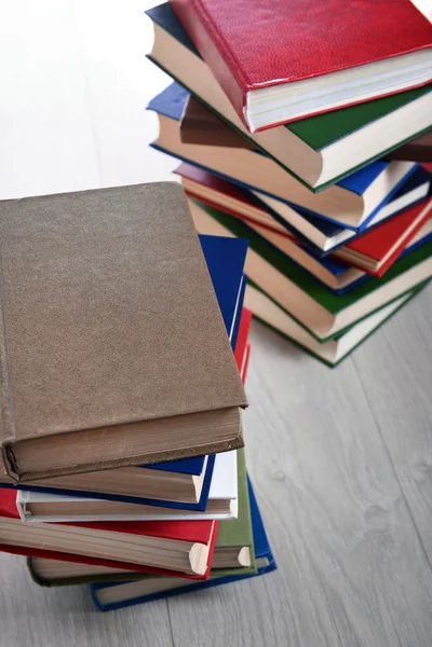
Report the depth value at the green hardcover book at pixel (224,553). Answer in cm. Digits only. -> 87.9
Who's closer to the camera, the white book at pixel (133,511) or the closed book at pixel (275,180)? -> white book
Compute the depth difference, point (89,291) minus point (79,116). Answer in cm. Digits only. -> -50.9
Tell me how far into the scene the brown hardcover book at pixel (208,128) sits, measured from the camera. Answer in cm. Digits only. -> 98.1
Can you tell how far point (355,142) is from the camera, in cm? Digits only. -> 91.0
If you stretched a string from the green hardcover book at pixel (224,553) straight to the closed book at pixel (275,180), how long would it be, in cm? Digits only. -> 29.6
